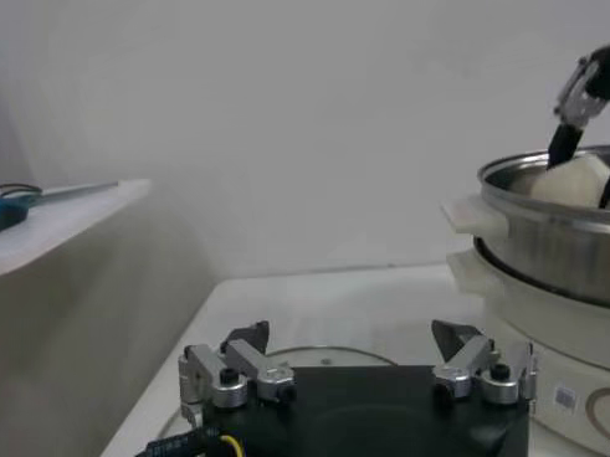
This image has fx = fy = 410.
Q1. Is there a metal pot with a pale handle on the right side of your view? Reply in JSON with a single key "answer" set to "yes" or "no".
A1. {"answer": "yes"}

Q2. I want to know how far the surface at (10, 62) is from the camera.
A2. 27.3 inches.

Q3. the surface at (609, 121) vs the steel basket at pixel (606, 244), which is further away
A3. The surface at (609, 121).

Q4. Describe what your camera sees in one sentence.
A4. My gripper's two metal-and-black fingers are in front of a white surface with a round glass lid lying on it, while on the right another gripper reaches into a metal steamer pot stacked on a white base that holds something pale.

